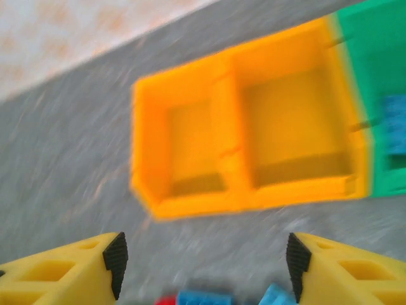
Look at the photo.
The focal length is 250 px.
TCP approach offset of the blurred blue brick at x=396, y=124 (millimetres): 165
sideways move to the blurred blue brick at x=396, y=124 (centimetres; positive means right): 19.1
